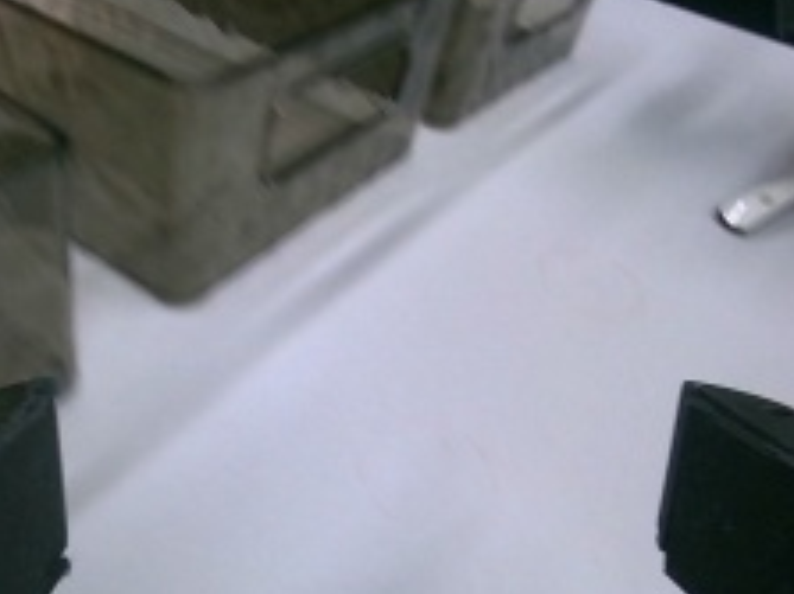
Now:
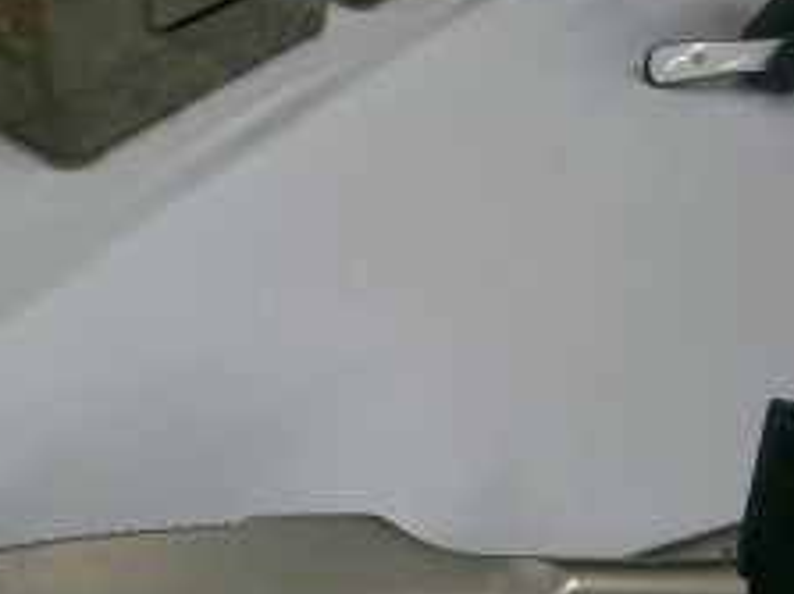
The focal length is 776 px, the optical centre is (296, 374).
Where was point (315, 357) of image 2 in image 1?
[419, 518]
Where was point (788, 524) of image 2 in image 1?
on the gripper
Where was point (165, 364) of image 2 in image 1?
[280, 524]
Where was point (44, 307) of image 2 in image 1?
[164, 459]
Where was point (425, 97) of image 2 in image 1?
[509, 229]
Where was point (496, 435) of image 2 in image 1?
out of view
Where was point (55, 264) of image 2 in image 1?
[171, 412]
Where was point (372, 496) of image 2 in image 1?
out of view
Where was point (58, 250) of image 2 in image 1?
[174, 396]
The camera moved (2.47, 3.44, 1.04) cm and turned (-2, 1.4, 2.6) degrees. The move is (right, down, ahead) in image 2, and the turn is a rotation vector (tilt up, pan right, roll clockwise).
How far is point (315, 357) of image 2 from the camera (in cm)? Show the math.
Same point in image 1: (419, 518)
Lens distortion: small
Corrected for the turn = (419, 518) rotated by (2, -1.4, -2.6) degrees = (405, 484)
Disparity in y = 484 - 357 = 127 px
Pixels from centre = 484 - 374 = 110 px
Depth = (focal length * move down - pixels from centre * move ahead) / disparity = (776 * 3.44 - 110 * 1.04) / 127 = (2669.44 - 114.4) / 127 = 2555.04 / 127 = 20.1 cm
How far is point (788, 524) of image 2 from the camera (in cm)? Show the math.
Same point in image 1: it moves with the camera, so can't triangulate
Estimated depth: about 8.1 cm
